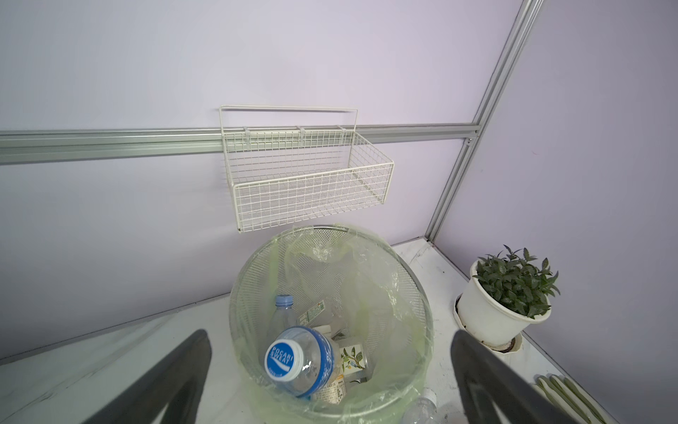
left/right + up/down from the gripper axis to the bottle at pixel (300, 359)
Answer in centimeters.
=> 2.8 cm to the left, then 12.7 cm down
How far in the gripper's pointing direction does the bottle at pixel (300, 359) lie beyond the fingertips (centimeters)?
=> 7.6 cm
